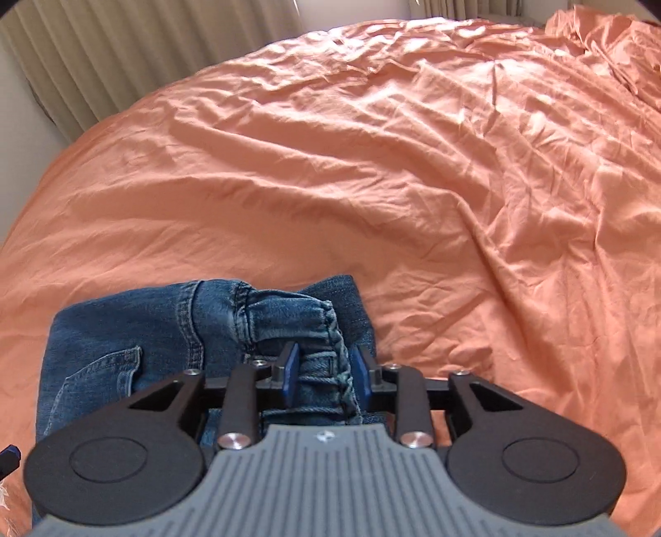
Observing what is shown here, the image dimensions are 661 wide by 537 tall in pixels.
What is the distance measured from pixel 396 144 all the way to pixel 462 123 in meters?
0.084

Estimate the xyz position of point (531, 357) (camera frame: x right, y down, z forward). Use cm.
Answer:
(12.7, 4.9, 15.8)

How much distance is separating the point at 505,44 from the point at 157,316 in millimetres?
741

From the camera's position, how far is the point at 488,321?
182 mm

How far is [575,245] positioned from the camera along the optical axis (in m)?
0.193

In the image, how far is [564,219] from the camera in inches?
8.02

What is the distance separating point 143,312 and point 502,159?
0.325 metres

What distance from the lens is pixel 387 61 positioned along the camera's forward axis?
419mm

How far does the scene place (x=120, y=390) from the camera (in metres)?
0.155

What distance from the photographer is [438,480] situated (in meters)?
0.044

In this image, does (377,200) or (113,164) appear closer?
(377,200)

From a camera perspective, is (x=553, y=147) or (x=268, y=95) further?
(x=268, y=95)

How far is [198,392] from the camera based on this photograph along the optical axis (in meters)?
0.079

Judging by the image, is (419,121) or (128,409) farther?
(419,121)

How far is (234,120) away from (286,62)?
255 millimetres

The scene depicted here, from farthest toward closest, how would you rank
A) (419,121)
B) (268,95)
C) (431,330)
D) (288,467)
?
(268,95) > (419,121) > (431,330) > (288,467)

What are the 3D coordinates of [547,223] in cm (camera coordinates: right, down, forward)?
(18.0, -4.6, 20.5)

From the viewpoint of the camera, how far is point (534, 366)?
0.155 meters

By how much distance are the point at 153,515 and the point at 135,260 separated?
31.8 cm

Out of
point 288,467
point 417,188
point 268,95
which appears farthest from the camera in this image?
point 268,95

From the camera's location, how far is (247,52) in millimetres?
1046

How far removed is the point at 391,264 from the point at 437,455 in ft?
0.583

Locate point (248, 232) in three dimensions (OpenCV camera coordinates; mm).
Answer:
(-73, -42, 272)
